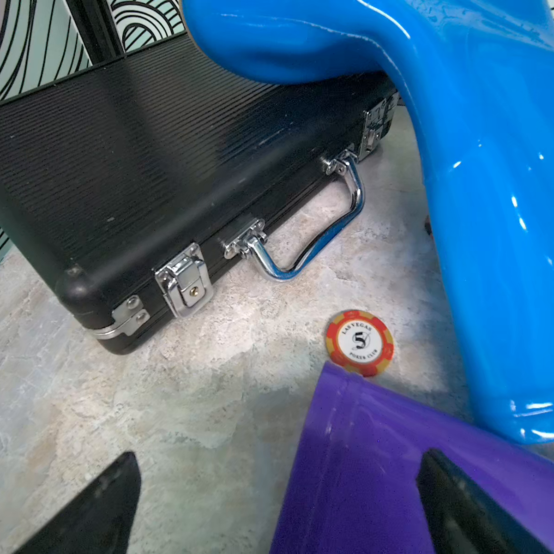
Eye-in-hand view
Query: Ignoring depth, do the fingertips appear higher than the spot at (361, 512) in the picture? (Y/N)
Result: Y.
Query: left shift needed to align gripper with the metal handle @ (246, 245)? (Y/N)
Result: Y
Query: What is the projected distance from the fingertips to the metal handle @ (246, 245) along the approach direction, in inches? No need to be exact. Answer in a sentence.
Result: The metal handle @ (246, 245) lies ahead of the gripper tips, along the gripper axis, by 5 inches.
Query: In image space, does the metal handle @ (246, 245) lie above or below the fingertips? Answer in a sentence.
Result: The metal handle @ (246, 245) appears above the fingertips in the image.
